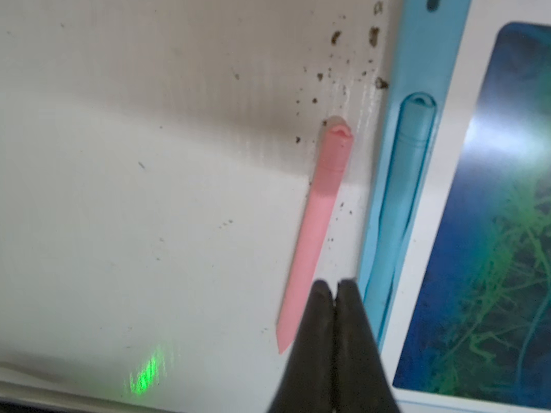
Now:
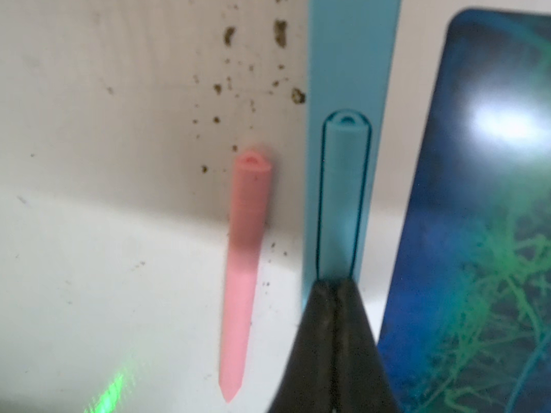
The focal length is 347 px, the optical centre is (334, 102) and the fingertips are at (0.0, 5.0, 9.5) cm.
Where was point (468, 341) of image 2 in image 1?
[493, 288]
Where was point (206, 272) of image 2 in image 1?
[283, 230]
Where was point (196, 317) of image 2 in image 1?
[266, 272]
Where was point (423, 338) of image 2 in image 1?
[458, 285]
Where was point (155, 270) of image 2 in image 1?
[240, 230]
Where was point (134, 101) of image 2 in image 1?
[254, 85]
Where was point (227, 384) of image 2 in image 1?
[283, 336]
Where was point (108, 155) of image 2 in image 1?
[223, 128]
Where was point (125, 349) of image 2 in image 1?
[196, 302]
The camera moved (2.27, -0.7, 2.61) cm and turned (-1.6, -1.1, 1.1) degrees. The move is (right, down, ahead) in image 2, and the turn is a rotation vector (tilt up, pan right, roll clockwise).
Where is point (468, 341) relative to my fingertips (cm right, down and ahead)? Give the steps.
Match in image 1: (493, 288)
Lens distortion: small
Without the rotation = (493, 288) rotated by (1.6, 1.1, -1.1) degrees = (502, 274)
Disparity in y = 274 - 341 = -67 px
Pixels from centre = 274 - 102 = 172 px
Depth = (focal length · move down - pixels from centre · move ahead) / disparity = (347 · (-0.7) - 172 · 2.61) / (-67) = (-242.9 - 448.92) / (-67) = -691.82 / (-67) = 10.3 cm
Right of the camera ≈ 4.0 cm
Down from the camera ≈ 6.7 cm
From the fingertips = (right, down, depth) - fingertips = (4.0, 6.7, 10.3) - (0.0, 5.0, 9.5) = (4.0, 1.7, 0.8) cm
Between the fingers? no
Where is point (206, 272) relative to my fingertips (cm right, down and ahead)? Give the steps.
Match in image 1: (283, 230)
Lens distortion: small
Without the rotation = (283, 230) rotated by (1.6, 1.1, -1.1) degrees = (293, 220)
Disparity in x = 293 - 206 = 87 px
Pixels from centre = 293 - 334 = -41 px
Depth = (focal length · move right - pixels from centre · move ahead) / disparity = (347 · 2.27 - (-41) · 2.61) / 87 = (787.69 - (-107.01)) / 87 = 894.7 / 87 = 10.3 cm
Right of the camera ≈ -3.8 cm
Down from the camera ≈ 4.7 cm
From the fingertips = (right, down, depth) - fingertips = (-3.8, 4.7, 10.3) - (0.0, 5.0, 9.5) = (-3.8, -0.3, 0.8) cm
Between the fingers? maybe
